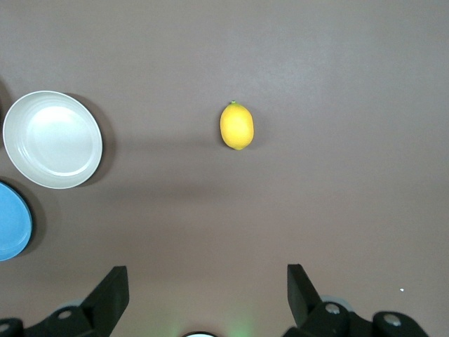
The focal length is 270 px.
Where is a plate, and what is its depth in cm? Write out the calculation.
Location: (52, 136)
Edges: (15, 102), (90, 176)
Apparent size = sqrt((90 - 15)^2 + (176 - 102)^2) = 105 px
Physical size: about 19.8 cm
Distance from the camera = focal length * physical size / apparent size = 270 * 19.8 / 105 = 50.9 cm
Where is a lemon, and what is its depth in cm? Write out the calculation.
Location: (236, 121)
Edges: (237, 103), (237, 149)
Apparent size = 149 - 103 = 46 px
Physical size: about 8.7 cm
Distance from the camera = focal length * physical size / apparent size = 270 * 8.7 / 46 = 51.1 cm
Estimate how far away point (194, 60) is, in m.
0.521
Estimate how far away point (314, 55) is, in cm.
51.4
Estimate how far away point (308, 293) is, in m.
0.117
